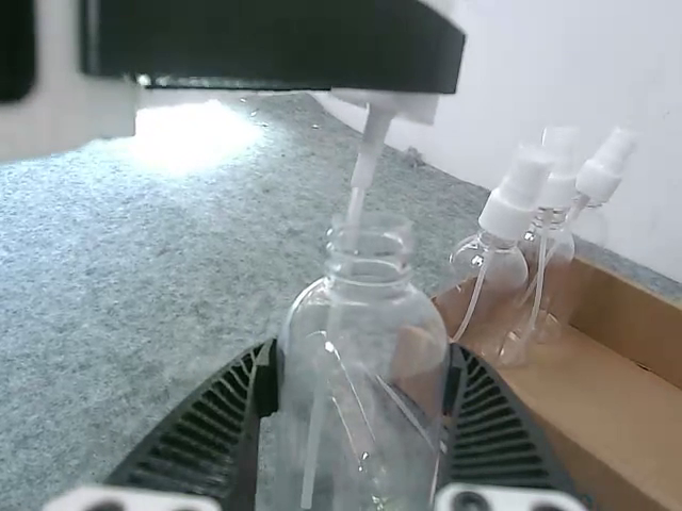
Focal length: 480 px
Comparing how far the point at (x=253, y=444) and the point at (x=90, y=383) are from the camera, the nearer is the point at (x=253, y=444).
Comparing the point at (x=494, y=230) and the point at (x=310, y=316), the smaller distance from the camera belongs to the point at (x=310, y=316).
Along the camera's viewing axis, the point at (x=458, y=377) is 11.3 cm out.
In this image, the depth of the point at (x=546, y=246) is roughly 28.2 cm.
